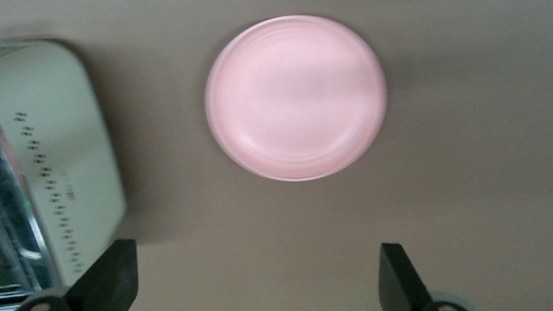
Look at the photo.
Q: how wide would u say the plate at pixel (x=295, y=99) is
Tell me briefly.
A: Around 207 millimetres, I'd say.
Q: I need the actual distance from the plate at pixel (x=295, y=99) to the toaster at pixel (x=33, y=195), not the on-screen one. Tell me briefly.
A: Roughly 279 millimetres.
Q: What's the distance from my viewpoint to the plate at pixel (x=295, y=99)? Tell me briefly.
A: 486 millimetres.
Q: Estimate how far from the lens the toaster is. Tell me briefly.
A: I'd estimate 338 millimetres.
